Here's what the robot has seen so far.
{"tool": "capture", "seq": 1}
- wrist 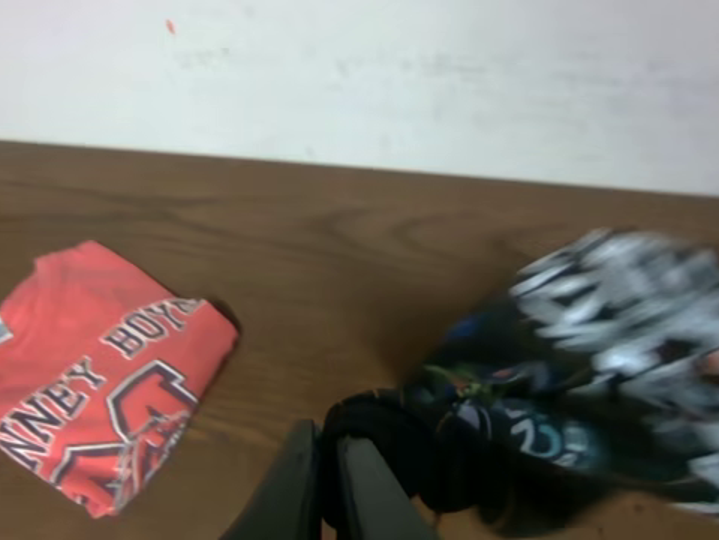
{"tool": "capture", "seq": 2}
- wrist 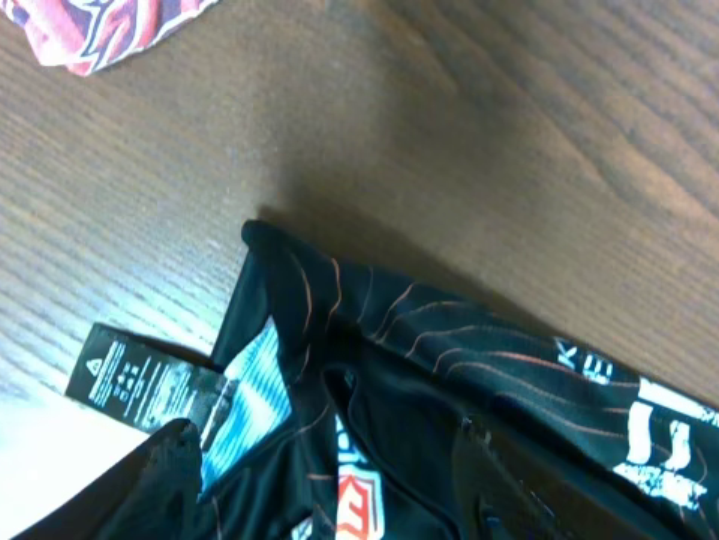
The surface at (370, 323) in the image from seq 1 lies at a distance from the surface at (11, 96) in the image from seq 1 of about 52.1 cm.
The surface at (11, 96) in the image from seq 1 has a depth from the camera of 56.9 cm.
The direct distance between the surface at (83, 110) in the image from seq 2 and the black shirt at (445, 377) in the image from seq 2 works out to 17.0 cm.
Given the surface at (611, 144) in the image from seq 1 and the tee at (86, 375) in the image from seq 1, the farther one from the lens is the surface at (611, 144) in the image from seq 1.
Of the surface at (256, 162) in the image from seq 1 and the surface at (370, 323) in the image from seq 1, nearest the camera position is the surface at (370, 323) in the image from seq 1.
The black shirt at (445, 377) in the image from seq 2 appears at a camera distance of 19.2 cm.
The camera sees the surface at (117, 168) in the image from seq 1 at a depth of 60.1 cm.
